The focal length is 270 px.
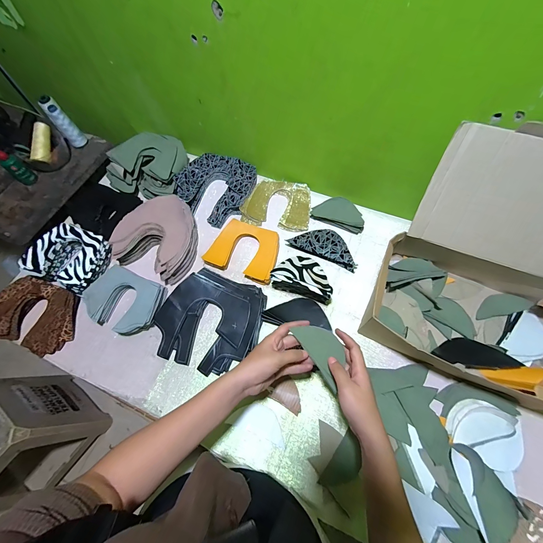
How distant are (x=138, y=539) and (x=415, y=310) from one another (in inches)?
20.29

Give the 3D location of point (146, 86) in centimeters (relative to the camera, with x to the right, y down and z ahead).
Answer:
(-29.2, -43.1, 62.6)

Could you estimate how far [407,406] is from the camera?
464 mm

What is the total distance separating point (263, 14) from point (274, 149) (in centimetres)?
25.9

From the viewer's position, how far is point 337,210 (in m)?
0.622

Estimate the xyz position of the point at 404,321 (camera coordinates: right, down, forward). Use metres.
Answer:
(0.257, 0.096, 0.520)

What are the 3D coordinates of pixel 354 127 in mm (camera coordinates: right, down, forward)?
(156, -270, 503)

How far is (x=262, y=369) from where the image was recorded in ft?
1.247

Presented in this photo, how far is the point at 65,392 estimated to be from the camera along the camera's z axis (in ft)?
3.541

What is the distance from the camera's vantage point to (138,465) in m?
0.315

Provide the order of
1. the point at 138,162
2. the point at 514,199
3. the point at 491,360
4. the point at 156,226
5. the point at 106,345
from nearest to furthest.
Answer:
the point at 514,199 → the point at 491,360 → the point at 106,345 → the point at 156,226 → the point at 138,162

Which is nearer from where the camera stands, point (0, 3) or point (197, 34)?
point (197, 34)

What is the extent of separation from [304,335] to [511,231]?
389 mm

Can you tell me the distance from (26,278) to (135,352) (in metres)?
0.300

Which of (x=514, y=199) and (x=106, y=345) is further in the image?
(x=106, y=345)

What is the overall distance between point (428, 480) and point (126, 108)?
1.036m

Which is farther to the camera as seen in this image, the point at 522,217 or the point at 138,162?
the point at 138,162

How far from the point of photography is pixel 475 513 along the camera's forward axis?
15.35 inches

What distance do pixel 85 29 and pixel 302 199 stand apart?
56.8 centimetres

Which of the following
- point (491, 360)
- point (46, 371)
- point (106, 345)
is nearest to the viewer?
point (491, 360)

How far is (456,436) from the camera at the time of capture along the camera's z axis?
448 mm

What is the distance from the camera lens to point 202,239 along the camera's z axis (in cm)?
66.1

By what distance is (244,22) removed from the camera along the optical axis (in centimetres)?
43.0
